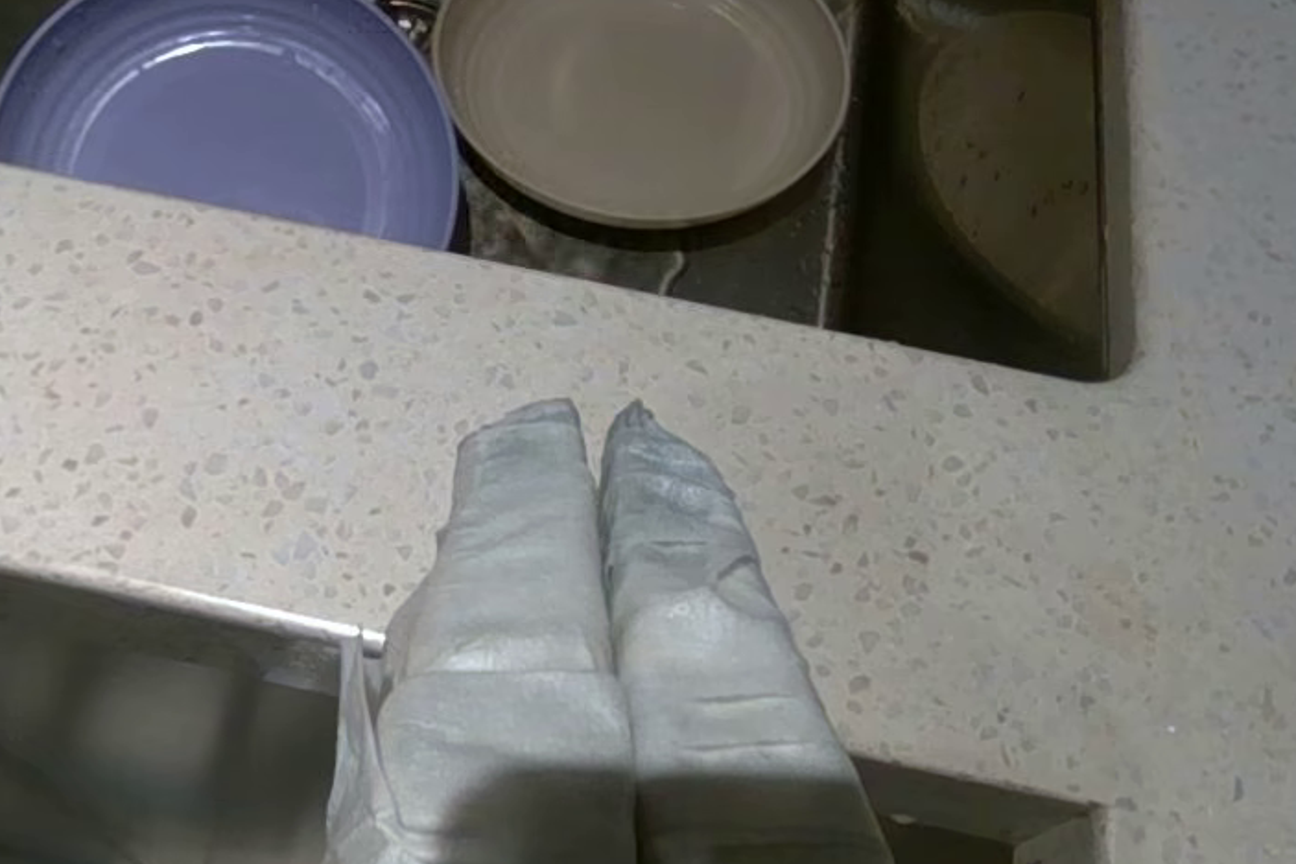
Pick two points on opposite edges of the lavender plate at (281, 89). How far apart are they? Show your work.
True span ≈ 17.6 cm
Opposite edges: (28, 40), (448, 122)
Span in pixels = √((448 - 28)² + (122 - 40)²) = 428 px
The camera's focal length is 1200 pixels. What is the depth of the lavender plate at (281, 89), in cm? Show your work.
Depth = focal length · true span / span in pixels = 1200 · 17.6 / 428 = 49.3 cm
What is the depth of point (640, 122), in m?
0.571
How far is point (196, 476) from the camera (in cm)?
25.2
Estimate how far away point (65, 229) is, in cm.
27.8
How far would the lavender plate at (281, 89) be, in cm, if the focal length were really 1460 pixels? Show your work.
Depth = focal length · true span / span in pixels = 1460 · 17.6 / 428 = 60.0 cm
